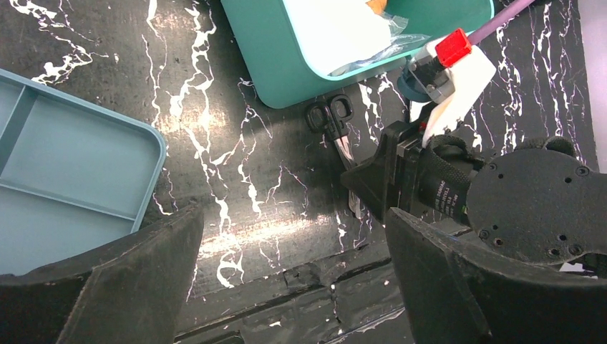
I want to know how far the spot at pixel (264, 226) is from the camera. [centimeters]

32.6 centimeters

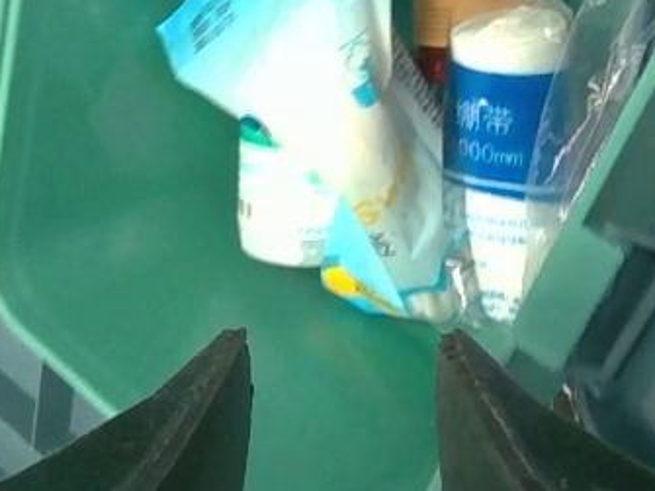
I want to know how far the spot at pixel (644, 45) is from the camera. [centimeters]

18.6 centimeters

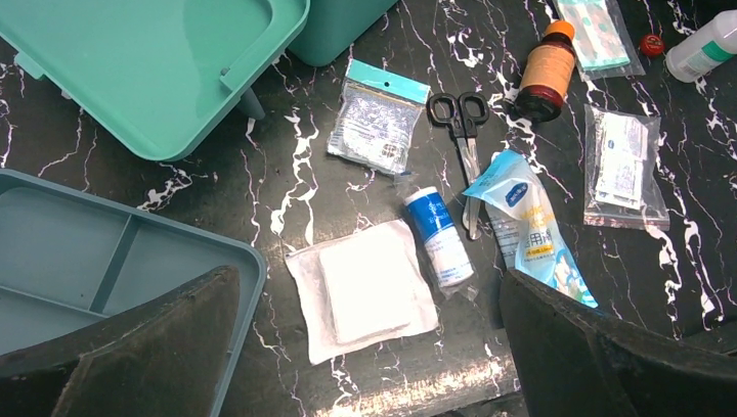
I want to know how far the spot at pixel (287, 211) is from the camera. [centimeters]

37.6 centimeters

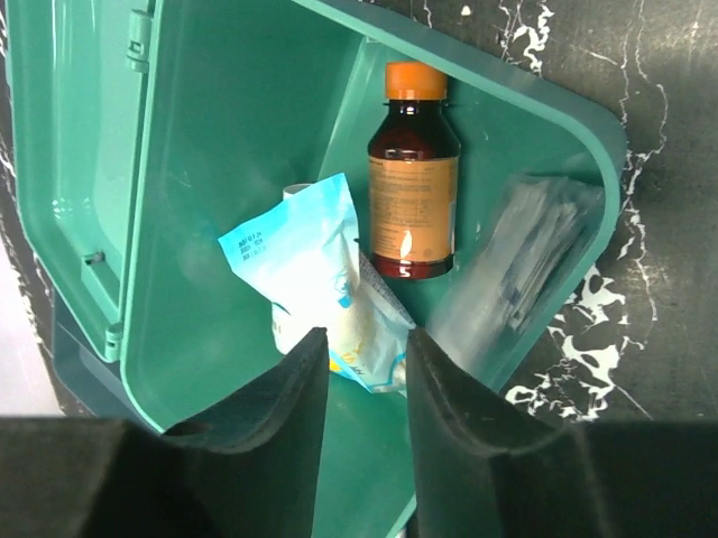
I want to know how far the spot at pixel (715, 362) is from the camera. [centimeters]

22.0 centimeters

